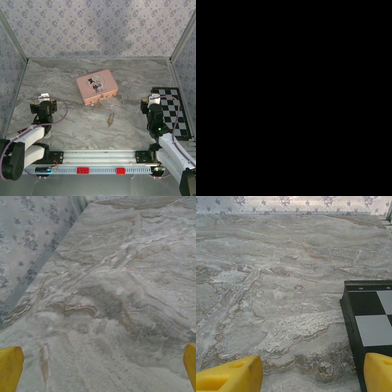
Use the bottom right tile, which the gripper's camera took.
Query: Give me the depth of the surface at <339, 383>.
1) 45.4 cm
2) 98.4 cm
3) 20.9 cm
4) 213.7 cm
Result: 3)
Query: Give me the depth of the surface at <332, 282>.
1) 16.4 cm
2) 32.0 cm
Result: 2)
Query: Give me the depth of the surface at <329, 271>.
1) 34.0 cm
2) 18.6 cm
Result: 1)
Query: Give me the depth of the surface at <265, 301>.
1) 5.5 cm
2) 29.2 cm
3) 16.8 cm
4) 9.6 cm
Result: 2)
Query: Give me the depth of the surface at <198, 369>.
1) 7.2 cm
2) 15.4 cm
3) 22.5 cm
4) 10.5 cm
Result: 3)
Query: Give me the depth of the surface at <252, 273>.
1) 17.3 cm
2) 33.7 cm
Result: 2)
